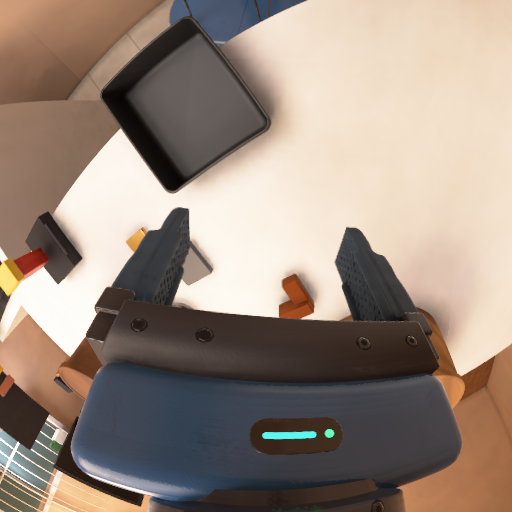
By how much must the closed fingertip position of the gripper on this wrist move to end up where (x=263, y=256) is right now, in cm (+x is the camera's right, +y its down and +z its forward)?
(0.3, 1.3, 15.7)

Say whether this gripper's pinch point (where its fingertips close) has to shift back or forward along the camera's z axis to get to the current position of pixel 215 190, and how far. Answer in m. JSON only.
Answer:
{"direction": "forward", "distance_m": 0.121}

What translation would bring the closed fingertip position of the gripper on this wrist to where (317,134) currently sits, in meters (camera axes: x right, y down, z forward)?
(0.057, -0.114, 0.082)

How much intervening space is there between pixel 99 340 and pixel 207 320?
0.118ft

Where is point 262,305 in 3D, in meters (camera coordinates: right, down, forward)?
(0.009, 0.069, 0.347)

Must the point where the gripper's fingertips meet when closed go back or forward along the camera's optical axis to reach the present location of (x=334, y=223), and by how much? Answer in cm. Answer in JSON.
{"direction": "forward", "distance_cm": 12.9}

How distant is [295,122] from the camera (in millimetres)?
231

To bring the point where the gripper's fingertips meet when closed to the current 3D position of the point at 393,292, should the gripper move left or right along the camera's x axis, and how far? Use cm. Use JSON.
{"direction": "right", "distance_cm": 5.3}

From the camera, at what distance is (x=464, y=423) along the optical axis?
1872mm

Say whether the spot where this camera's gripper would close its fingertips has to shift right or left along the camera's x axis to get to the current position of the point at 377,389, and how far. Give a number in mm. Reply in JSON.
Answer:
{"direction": "right", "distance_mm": 23}

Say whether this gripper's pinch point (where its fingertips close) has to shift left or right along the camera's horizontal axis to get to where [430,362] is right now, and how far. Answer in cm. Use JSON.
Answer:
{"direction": "right", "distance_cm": 4.5}

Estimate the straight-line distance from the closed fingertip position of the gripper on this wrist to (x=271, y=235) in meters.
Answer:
0.143

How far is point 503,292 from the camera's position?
12.09 inches

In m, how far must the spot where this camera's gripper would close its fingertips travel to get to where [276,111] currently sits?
0.155

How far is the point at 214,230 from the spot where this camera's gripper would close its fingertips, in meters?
0.157

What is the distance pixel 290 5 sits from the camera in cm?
54.0

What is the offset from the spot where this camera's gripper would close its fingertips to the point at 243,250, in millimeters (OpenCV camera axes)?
(-22, 5, 155)

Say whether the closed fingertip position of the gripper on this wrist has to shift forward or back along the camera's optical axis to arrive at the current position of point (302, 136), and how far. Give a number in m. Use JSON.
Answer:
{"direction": "forward", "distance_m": 0.085}

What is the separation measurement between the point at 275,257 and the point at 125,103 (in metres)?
0.258

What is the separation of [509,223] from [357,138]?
298 millimetres
